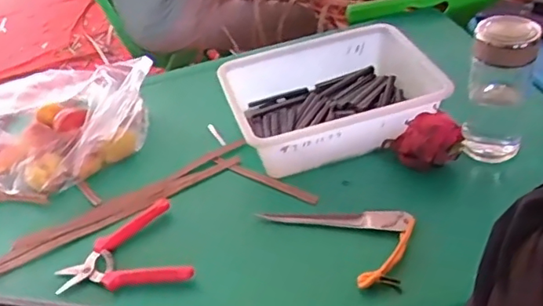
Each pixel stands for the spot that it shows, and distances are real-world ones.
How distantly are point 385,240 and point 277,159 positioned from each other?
0.167 m

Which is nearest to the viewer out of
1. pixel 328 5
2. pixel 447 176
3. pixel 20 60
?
pixel 447 176

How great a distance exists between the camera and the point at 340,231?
0.651m

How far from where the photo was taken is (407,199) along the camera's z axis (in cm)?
66.1

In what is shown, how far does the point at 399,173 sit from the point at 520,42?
0.649 ft

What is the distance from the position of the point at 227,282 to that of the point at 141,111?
13.10 inches

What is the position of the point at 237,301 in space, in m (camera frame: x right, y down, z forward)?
(-0.036, 0.155, 0.602)

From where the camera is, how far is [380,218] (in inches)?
25.45

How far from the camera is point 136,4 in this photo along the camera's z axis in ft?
4.700

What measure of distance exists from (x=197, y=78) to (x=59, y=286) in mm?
430

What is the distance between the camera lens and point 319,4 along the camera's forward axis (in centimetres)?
135.9

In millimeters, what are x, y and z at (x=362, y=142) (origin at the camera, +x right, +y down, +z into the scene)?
(114, -13, 717)

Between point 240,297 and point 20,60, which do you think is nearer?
point 240,297

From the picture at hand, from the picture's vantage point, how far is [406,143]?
2.244ft

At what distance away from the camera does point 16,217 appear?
0.738 metres

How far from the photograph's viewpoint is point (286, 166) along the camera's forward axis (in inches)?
28.50

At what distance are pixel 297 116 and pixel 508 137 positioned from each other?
0.910 feet

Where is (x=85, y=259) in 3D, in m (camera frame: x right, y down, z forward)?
(-0.215, 0.123, 0.664)

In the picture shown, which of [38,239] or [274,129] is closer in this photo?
[38,239]

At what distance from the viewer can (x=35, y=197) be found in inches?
30.05

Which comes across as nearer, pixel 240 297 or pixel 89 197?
pixel 240 297

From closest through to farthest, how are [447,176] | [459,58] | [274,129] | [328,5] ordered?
[447,176], [274,129], [459,58], [328,5]

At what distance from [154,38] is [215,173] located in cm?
84.6
